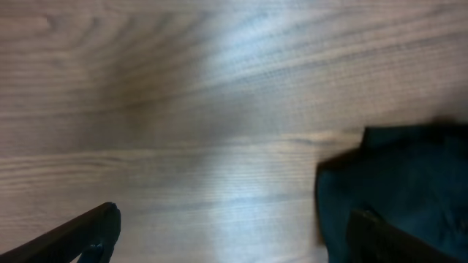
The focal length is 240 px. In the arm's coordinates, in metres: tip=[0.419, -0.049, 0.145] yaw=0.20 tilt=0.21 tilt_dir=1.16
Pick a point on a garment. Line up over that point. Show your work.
Garment: pixel (400, 179)
Where the gripper would land: (216, 122)
Offset right in the picture ≈ 0.190 m
Offset up in the picture ≈ -0.056 m
Picture right, in the arm's axes = (cos(yaw), sin(yaw)) = (cos(0.20), sin(0.20)) = (0.980, 0.199)
Picture up, in the arm's axes = (-sin(yaw), cos(yaw)) = (-0.199, 0.980)
Move = offset right * picture right + offset up * picture up = 0.190 * (0.980, 0.199) + (-0.056) * (-0.199, 0.980) = (0.197, -0.017) m
New position = tip + move = (0.419, -0.049) + (0.197, -0.017) = (0.616, -0.066) m
Distance to move = sqrt(0.197^2 + (-0.017)^2) = 0.198 m
Lined up before the move (within 0.02 m)? 0.198 >= 0.02, so no
